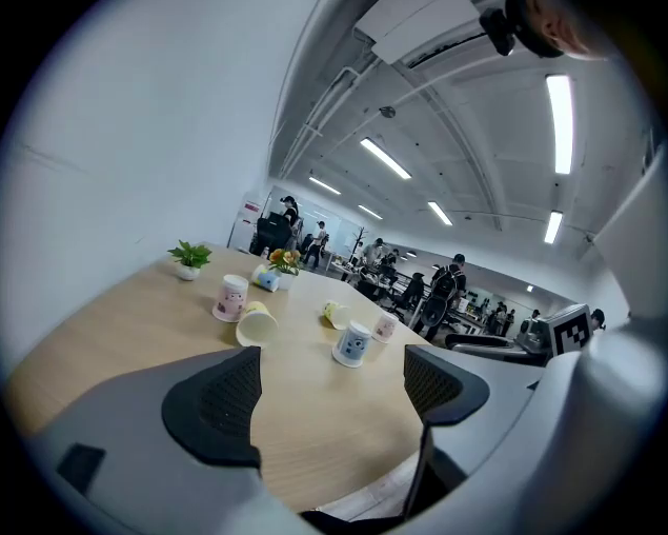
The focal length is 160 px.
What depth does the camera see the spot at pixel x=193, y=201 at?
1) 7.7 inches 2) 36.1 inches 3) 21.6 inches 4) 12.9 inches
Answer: 3
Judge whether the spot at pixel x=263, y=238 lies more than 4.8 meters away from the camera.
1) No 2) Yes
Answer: 1
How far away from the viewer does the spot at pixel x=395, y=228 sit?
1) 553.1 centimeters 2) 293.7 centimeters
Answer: 1
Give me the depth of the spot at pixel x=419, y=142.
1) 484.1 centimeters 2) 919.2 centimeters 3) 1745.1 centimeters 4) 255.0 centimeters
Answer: 4
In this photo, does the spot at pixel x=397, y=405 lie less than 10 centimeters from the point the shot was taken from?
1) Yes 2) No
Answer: 2
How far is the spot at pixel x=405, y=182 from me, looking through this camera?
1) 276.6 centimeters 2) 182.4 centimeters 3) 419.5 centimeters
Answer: 3
